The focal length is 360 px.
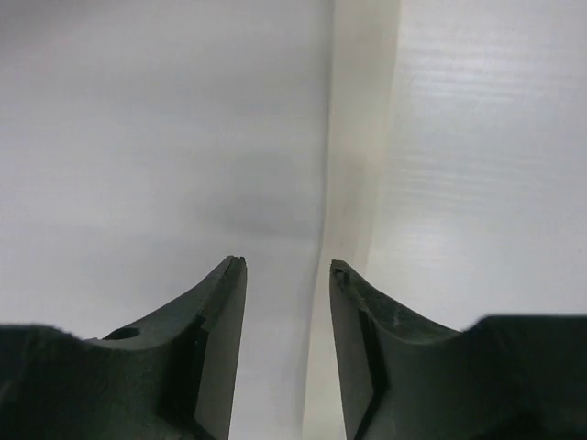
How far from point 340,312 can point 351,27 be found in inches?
4.70

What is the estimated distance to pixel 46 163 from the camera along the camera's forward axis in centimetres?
20.4

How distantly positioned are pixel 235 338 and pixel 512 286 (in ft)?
0.48

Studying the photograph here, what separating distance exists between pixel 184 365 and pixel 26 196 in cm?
21.1

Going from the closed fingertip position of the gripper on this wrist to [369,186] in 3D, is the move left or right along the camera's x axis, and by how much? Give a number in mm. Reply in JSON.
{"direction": "right", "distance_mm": 40}

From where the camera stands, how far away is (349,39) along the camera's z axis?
155 mm

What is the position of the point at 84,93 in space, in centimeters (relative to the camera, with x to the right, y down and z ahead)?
(-10.8, -6.7, 18.4)

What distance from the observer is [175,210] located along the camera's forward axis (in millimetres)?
199

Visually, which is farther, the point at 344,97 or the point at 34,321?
the point at 34,321

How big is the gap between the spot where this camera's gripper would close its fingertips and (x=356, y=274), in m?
0.04

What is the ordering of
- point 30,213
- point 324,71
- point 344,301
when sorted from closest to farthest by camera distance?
point 344,301 < point 324,71 < point 30,213

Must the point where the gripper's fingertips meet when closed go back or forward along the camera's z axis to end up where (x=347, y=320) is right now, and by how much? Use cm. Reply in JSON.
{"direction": "back", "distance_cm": 5.1}

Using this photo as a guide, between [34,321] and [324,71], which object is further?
[34,321]

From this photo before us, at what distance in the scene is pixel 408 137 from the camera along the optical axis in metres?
0.17

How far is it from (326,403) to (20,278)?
0.22 metres

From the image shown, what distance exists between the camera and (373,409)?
7.0 cm

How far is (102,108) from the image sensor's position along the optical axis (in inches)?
7.31

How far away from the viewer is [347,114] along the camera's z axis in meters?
0.17

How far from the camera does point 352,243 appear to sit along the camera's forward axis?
0.19 m

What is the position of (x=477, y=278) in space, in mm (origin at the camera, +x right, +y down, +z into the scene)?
(94, 29, 183)

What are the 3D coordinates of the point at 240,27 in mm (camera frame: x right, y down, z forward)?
(-24, -87, 161)

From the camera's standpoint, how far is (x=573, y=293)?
0.18 metres

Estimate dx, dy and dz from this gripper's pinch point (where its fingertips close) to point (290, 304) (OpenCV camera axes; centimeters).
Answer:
(0.1, 2.9, 5.8)

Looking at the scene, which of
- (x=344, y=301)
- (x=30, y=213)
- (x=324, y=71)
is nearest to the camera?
(x=344, y=301)

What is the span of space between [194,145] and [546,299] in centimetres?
19.5
